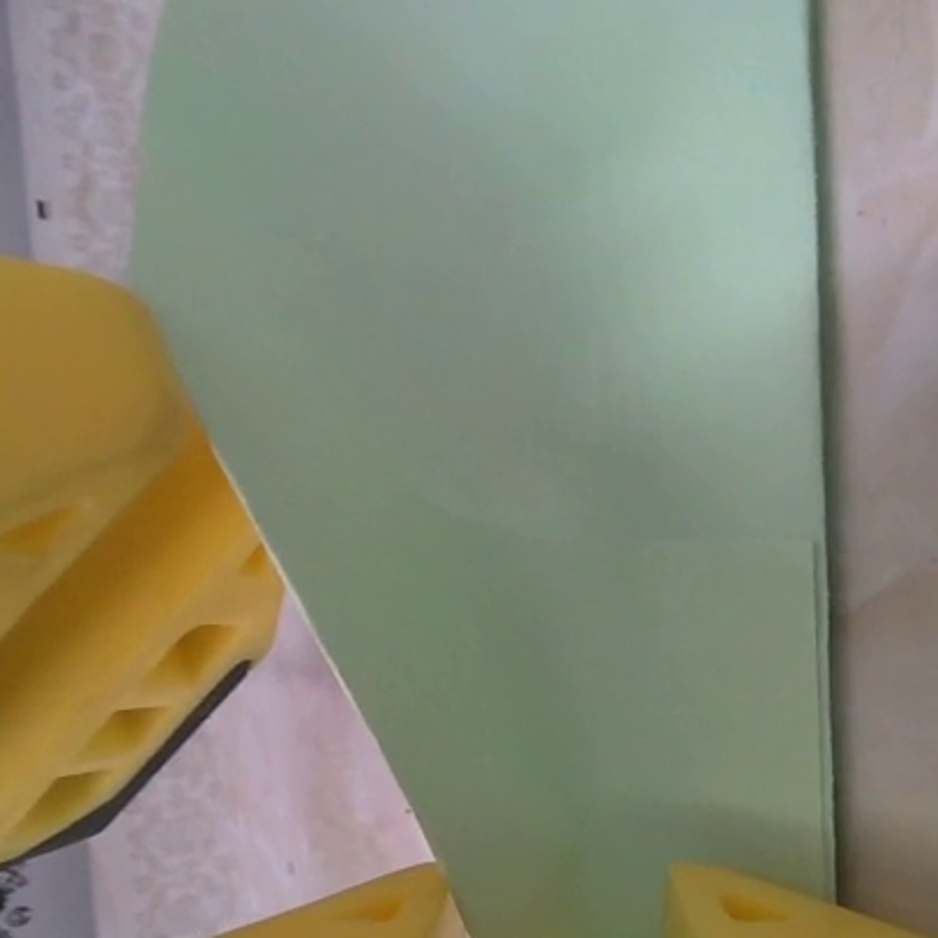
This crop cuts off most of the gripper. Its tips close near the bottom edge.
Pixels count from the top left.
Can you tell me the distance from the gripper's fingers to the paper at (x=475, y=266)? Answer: Around 6.8 cm
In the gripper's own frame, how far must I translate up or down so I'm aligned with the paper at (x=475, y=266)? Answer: 5.9 cm up
